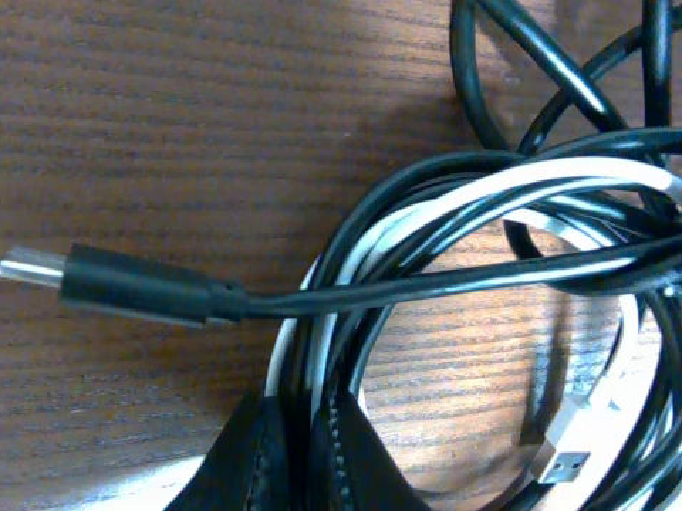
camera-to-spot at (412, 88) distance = 101 mm
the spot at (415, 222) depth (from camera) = 84 mm
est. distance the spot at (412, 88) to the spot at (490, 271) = 45 mm
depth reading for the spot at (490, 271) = 80 mm
